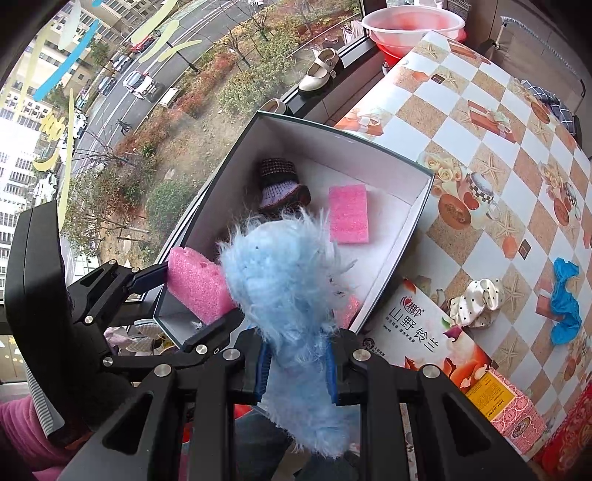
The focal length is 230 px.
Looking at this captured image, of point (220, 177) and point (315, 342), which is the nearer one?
point (315, 342)

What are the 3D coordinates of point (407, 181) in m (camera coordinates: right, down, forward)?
(0.114, -0.075, 0.212)

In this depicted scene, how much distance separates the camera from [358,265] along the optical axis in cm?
27.3

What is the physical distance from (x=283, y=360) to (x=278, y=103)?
2.545 feet

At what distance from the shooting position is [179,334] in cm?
23.8

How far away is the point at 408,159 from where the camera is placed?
0.177 meters

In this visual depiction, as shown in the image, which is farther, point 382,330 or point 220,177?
point 220,177

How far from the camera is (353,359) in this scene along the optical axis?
0.076m

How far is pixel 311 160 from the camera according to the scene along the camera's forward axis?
30.3 cm

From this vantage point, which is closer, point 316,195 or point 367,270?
point 367,270

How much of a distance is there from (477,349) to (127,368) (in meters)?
0.299

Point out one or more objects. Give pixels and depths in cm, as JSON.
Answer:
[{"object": "spotted scrunchie", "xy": [477, 300], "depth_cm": 18.1}]

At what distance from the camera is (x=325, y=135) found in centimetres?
21.6

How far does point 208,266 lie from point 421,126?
33.2cm

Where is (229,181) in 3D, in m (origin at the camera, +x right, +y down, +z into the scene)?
(-0.081, -0.083, 0.249)

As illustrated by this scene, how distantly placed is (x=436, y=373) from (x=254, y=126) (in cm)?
27.3

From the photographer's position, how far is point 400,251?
6.96 inches

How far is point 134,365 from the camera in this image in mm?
94
